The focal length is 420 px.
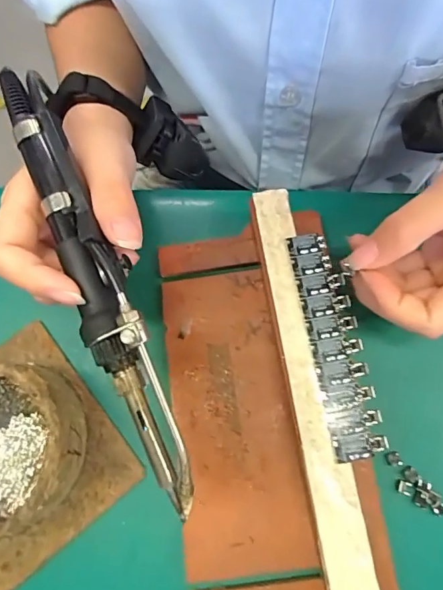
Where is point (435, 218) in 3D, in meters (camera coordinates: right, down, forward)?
(0.095, -0.034, 0.187)

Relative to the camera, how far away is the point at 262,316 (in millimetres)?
242

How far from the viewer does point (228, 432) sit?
227mm

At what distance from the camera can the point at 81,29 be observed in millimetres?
298

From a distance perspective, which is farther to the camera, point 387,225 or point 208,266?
point 208,266

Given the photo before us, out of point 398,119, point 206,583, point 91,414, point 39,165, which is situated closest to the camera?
point 39,165

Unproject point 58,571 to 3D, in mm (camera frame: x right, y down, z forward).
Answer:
(-87, 149, 232)

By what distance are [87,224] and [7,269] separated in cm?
3.8

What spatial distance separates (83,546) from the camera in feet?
0.789

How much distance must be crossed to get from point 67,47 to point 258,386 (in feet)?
0.890

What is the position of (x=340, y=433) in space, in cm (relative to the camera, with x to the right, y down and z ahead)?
(5.4, 6.3, 19.3)

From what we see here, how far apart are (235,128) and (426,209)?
0.143 meters

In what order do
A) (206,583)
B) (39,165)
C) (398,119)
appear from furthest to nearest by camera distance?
(398,119)
(206,583)
(39,165)

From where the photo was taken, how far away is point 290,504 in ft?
0.708

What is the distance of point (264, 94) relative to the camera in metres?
0.250

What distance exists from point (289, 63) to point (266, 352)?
16.1 centimetres

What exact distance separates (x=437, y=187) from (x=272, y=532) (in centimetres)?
18.4

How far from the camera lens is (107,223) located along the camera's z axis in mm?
184

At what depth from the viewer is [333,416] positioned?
19.5cm

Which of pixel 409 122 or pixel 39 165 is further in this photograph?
pixel 409 122

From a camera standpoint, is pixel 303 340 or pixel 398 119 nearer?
pixel 303 340

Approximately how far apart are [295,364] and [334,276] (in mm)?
48

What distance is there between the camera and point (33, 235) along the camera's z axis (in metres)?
0.191
